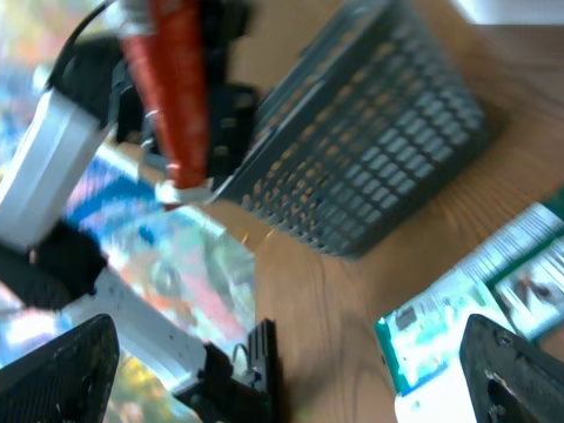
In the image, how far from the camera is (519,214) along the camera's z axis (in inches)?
18.35

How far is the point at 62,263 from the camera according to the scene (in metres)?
0.431

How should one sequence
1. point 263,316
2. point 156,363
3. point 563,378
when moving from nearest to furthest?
point 563,378 → point 156,363 → point 263,316

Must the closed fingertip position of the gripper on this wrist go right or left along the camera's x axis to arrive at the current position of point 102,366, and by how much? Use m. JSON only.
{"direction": "left", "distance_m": 0.043}

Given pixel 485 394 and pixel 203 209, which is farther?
pixel 203 209

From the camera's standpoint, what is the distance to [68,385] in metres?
0.080

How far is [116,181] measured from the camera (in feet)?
3.406

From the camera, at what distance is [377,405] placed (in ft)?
1.539

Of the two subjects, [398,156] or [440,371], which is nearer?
[440,371]

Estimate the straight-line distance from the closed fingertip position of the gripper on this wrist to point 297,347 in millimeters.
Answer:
611

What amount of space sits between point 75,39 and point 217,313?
3.409ft

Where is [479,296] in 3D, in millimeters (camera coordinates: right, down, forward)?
(216, 93, 413)

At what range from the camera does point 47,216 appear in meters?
0.397

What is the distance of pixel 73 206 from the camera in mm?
1057

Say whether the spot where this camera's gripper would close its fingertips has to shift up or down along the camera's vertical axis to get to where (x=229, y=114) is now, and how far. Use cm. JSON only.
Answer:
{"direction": "up", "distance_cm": 10.3}

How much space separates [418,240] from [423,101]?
0.206 metres

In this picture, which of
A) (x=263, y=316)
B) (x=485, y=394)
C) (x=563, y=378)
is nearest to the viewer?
(x=563, y=378)

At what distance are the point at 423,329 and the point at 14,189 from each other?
1.493 ft

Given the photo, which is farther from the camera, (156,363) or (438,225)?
(438,225)

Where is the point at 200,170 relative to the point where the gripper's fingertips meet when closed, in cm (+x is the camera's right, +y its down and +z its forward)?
(-4.6, -5.7, 11.9)

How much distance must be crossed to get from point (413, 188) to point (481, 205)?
110 millimetres

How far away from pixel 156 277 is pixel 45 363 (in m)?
1.168

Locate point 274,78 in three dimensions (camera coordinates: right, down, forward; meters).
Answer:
(-0.018, -0.330, 0.942)

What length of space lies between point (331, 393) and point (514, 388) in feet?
1.709

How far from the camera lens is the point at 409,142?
565 mm

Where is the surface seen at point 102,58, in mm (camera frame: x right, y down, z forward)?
(-147, -126, 312)

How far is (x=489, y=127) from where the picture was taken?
0.607 metres
